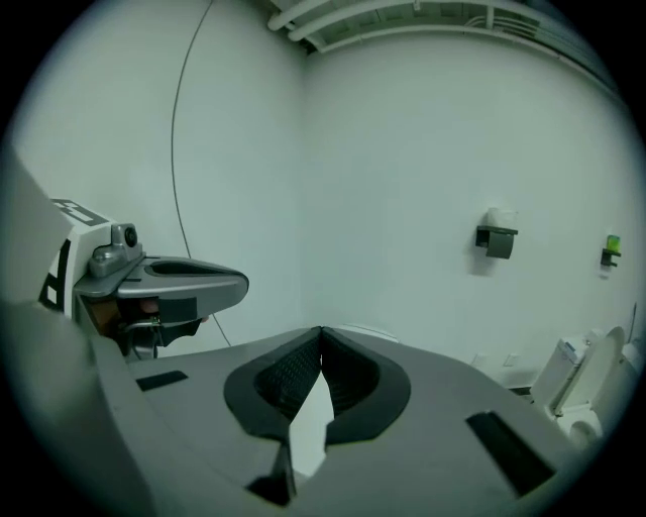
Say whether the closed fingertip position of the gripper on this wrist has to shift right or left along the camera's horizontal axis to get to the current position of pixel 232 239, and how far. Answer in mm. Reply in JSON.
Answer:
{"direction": "left", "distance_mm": 393}

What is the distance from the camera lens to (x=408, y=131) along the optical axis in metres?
0.620

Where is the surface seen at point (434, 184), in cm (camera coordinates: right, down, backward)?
(55.3, -35.3, -61.9)

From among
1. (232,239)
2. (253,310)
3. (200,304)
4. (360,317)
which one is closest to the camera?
(200,304)

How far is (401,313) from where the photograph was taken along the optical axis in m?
0.799

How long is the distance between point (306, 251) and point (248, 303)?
1.700 ft

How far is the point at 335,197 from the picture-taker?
2.953 feet

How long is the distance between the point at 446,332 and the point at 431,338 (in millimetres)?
95

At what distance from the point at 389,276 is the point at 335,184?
63.0 centimetres

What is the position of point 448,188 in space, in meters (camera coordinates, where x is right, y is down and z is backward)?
(0.613, -0.328, -0.587)

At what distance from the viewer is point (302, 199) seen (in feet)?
3.354

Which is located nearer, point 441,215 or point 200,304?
point 200,304

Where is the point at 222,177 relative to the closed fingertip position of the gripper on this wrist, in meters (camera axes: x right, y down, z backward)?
(-0.415, -0.381, -0.425)

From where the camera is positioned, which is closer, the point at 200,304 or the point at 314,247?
the point at 200,304

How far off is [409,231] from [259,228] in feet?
2.522

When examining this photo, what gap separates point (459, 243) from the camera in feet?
1.977

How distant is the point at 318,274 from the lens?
1.049 m

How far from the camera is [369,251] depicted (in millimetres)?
848

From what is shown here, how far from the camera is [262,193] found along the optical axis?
729mm

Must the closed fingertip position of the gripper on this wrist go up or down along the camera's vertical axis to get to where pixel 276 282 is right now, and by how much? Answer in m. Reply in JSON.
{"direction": "down", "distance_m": 0.107}

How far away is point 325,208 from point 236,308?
0.757 metres

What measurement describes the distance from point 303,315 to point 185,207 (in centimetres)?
105.8

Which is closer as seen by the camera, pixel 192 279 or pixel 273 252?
pixel 192 279

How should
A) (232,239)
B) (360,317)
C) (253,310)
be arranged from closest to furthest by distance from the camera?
(232,239) → (253,310) → (360,317)

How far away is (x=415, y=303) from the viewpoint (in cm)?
75.3

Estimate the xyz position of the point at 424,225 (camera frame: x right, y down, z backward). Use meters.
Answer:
(0.510, -0.150, -0.681)

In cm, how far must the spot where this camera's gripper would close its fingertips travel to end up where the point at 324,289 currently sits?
95.3
